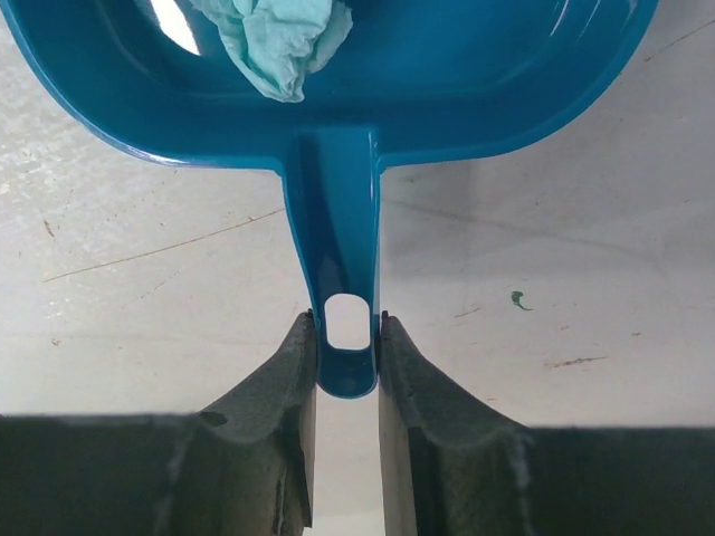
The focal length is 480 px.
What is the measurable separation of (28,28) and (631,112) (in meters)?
0.137

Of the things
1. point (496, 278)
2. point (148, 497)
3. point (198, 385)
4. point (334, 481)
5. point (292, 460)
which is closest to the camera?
point (148, 497)

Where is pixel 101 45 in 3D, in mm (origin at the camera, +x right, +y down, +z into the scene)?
(-56, -48, 103)

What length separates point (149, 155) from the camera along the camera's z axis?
3.90 inches

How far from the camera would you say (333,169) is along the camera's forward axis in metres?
0.105

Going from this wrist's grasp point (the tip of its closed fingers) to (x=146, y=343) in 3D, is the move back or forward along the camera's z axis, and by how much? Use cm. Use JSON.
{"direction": "forward", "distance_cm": 4.4}

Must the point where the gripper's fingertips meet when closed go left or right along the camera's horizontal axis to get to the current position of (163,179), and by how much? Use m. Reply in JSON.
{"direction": "left", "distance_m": 0.055}

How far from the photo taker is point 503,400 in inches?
8.43

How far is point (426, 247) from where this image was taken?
156 mm

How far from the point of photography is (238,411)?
3.04 inches

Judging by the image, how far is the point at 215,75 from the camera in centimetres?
11.3

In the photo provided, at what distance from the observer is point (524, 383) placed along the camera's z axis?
0.206m

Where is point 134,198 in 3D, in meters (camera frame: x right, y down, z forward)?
(-0.068, -0.021, 0.147)

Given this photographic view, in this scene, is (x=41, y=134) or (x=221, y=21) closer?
(x=221, y=21)

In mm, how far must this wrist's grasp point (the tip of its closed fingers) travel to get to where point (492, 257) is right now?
51

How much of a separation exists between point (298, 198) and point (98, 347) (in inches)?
5.49

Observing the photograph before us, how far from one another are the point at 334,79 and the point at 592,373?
0.161m

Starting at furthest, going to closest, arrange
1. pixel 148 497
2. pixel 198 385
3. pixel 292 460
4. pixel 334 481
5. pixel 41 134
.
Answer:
pixel 334 481, pixel 198 385, pixel 41 134, pixel 292 460, pixel 148 497

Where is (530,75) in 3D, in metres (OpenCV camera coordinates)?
(0.039, -0.043, 0.108)

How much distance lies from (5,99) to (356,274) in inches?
4.12

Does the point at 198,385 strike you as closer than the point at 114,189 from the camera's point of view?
No

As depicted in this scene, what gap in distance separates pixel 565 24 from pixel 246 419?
4.07 inches

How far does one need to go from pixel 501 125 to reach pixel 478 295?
79 mm

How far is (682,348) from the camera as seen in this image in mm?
188

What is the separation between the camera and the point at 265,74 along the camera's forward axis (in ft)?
0.307

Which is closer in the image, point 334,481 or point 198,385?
point 198,385

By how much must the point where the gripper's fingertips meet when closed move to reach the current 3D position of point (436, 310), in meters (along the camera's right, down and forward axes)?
(0.031, -0.001, 0.027)
